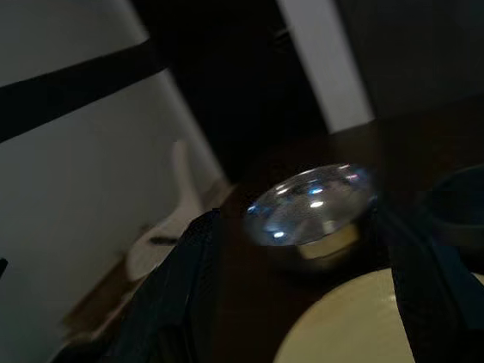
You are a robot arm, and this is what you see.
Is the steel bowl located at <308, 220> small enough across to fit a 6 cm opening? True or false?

False.

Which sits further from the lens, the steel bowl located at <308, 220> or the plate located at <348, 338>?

The steel bowl.

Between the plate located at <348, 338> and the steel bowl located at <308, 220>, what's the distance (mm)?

About 151 mm.

